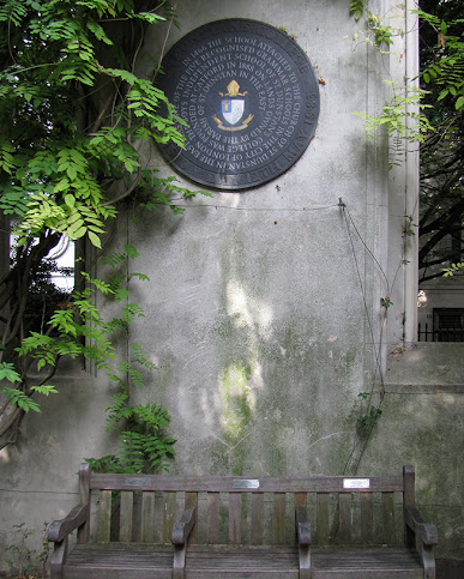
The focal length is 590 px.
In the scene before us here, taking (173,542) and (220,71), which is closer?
(173,542)

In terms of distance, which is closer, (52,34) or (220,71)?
(52,34)

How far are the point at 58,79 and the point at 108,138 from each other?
48 centimetres

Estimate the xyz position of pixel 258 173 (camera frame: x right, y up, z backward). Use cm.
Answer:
(19, 85, -431)

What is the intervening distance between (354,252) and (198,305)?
1.21m

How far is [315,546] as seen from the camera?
371 centimetres

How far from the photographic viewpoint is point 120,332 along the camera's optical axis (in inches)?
176

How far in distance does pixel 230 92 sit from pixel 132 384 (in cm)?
227

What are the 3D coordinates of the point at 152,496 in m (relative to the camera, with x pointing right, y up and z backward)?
(-0.50, -1.33, -3.81)

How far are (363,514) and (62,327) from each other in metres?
2.36

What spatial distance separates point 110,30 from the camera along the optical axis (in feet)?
14.7

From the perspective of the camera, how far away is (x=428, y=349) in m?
4.33

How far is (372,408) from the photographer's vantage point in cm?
417

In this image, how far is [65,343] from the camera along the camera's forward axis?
4.04 m

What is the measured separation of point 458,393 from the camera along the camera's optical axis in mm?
4138

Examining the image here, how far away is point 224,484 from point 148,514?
0.55 m

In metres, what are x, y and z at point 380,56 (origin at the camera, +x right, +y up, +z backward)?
(1.09, 1.71, -4.29)

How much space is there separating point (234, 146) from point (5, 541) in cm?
341

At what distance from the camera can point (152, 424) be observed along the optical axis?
4.27 meters

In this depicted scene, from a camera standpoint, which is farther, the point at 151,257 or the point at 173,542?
the point at 151,257

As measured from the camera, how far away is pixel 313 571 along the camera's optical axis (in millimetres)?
3257
